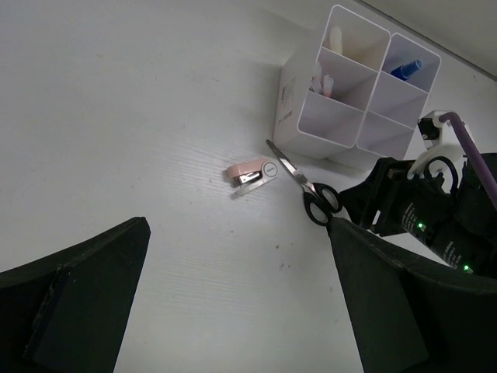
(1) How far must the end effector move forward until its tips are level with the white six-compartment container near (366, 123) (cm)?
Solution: approx. 27.8 cm
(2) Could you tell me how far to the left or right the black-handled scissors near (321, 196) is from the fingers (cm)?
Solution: right 11.6 cm
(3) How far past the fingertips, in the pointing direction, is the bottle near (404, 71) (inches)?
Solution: approx. 12.5 in
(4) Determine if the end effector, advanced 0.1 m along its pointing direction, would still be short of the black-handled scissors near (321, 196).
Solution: yes
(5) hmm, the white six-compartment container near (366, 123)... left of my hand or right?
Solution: right
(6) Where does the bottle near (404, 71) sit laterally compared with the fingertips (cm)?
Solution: right 22.6 cm
